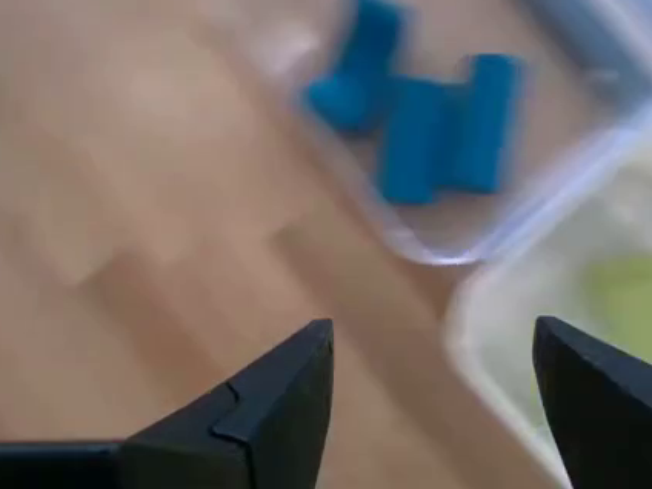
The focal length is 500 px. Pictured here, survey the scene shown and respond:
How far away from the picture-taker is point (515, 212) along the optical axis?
249mm

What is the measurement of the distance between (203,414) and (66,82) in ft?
0.875

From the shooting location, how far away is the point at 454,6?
0.257 meters

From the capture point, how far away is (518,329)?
0.249 m

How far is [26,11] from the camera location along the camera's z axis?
285 millimetres

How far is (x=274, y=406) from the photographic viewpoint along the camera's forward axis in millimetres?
69

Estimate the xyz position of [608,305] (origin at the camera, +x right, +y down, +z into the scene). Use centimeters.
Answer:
(14.7, 3.2, 24.1)

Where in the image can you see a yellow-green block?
[642,305]

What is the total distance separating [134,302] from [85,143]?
0.087 meters

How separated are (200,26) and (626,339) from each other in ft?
0.911

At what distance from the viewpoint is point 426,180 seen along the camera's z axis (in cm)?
23.8

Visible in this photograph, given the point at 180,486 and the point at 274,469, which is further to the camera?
the point at 274,469

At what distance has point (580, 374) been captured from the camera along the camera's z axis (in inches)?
3.10

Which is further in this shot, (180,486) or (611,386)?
(611,386)

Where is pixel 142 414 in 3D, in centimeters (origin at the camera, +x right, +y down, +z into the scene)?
(-9.3, 8.8, 26.8)

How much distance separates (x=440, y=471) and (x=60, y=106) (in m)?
0.277

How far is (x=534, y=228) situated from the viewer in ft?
0.579
